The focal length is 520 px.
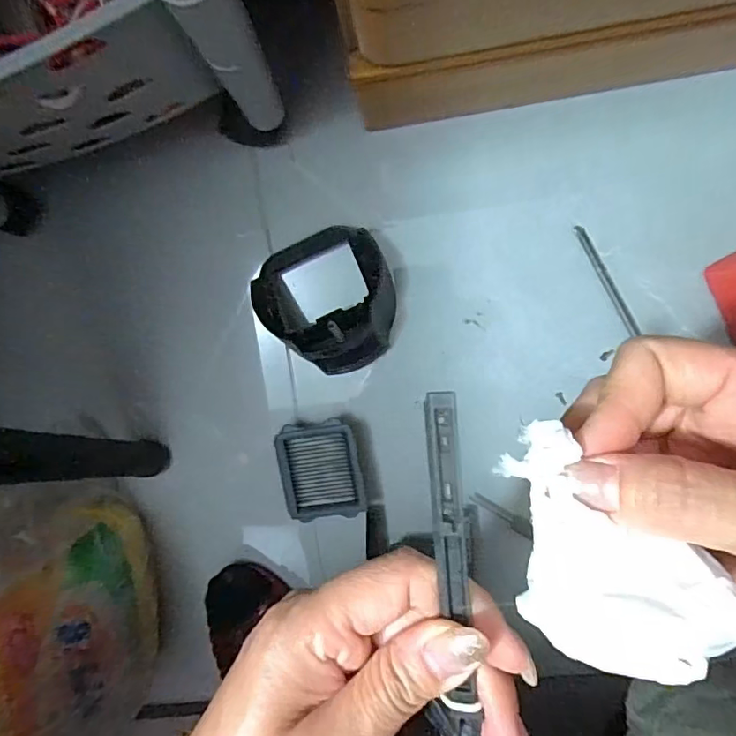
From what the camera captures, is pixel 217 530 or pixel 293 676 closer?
pixel 293 676

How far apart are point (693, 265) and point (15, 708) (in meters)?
0.57

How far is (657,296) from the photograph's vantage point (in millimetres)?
437

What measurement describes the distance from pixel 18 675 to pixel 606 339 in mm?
482

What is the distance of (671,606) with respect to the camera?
13.8 centimetres

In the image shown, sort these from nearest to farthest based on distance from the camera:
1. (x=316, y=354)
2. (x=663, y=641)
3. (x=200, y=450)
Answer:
(x=663, y=641) < (x=316, y=354) < (x=200, y=450)

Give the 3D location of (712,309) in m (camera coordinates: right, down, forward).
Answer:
(0.282, -0.048, 0.430)

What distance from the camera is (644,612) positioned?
0.14 m

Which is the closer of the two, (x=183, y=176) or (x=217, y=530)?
(x=183, y=176)

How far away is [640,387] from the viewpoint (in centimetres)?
15.8

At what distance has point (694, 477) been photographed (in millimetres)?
133

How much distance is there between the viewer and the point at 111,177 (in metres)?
0.53

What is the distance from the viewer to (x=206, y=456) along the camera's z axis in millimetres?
669

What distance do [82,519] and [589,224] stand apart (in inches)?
18.74

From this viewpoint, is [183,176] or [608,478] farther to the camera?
[183,176]

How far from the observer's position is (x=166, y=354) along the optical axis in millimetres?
624

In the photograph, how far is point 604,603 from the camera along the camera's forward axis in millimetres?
145

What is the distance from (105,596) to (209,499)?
254mm

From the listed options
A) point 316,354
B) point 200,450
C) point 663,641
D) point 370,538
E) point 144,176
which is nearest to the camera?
point 663,641

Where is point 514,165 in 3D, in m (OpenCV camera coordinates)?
(0.119, -0.164, 0.425)

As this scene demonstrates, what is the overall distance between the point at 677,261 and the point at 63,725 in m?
0.57

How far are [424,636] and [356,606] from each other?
2.3 cm

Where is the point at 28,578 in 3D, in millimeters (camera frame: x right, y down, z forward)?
(-223, 138, 345)
